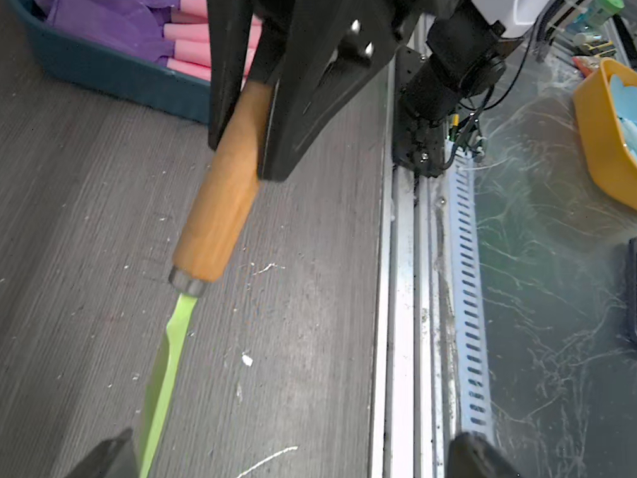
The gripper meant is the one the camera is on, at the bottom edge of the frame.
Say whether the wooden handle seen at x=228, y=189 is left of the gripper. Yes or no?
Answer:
yes
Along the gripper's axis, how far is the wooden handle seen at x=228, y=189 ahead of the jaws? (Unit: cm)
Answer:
9.0
